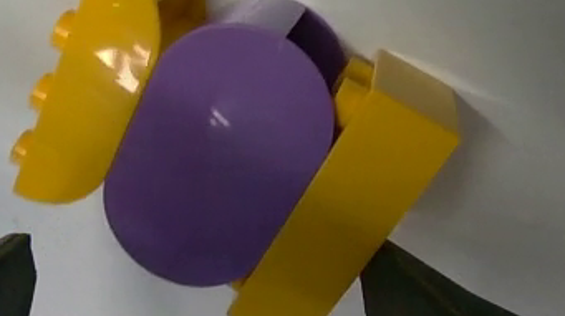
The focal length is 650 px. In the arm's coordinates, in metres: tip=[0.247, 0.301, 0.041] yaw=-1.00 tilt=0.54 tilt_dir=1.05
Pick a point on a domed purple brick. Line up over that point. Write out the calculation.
Domed purple brick: pixel (212, 162)
Going straight down, the gripper lands at: (194, 250)
Gap right in the image: about 0.007 m
Gap up in the image: about 0.025 m
Image right, in the arm's axes = (cos(yaw), sin(yaw)) = (cos(-1.00), sin(-1.00)) = (0.540, -0.841)
Image up, in the arm's axes = (-sin(yaw), cos(yaw)) = (0.841, 0.540)
Move = gap right * image right + gap up * image up = 0.007 * (0.540, -0.841) + 0.025 * (0.841, 0.540) = (0.025, 0.008) m
Goal = tip + move = (0.247, 0.301) + (0.025, 0.008) = (0.272, 0.309) m
Distance to move = sqrt(0.025^2 + 0.008^2) = 0.026 m
Lined up to begin with (within 0.02 m)? 0.026 >= 0.02, so no
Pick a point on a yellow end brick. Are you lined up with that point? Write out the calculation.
Yellow end brick: pixel (347, 205)
Going straight down, the gripper lands at: (194, 250)
Gap right in the image: about 0.034 m
Gap up in the image: about 0.020 m
Image right, in the arm's axes = (cos(yaw), sin(yaw)) = (cos(-1.00), sin(-1.00)) = (0.540, -0.841)
Image up, in the arm's axes = (-sin(yaw), cos(yaw)) = (0.841, 0.540)
Move = gap right * image right + gap up * image up = 0.034 * (0.540, -0.841) + 0.020 * (0.841, 0.540) = (0.035, -0.018) m
Goal = tip + move = (0.247, 0.301) + (0.035, -0.018) = (0.282, 0.283) m
Distance to move = sqrt(0.035^2 + (-0.018)^2) = 0.039 m
Lined up (within 0.02 m)? 0.039 >= 0.02, so no
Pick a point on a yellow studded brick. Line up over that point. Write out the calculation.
Yellow studded brick: pixel (91, 65)
Going straight down, the gripper lands at: (194, 250)
Gap right in the image: about -0.018 m
Gap up in the image: about 0.044 m
Image right, in the arm's axes = (cos(yaw), sin(yaw)) = (cos(-1.00), sin(-1.00)) = (0.540, -0.841)
Image up, in the arm's axes = (-sin(yaw), cos(yaw)) = (0.841, 0.540)
Move = gap right * image right + gap up * image up = -0.018 * (0.540, -0.841) + 0.044 * (0.841, 0.540) = (0.027, 0.039) m
Goal = tip + move = (0.247, 0.301) + (0.027, 0.039) = (0.274, 0.340) m
Distance to move = sqrt(0.027^2 + 0.039^2) = 0.047 m
Lined up to begin with (within 0.02 m)? 0.047 >= 0.02, so no
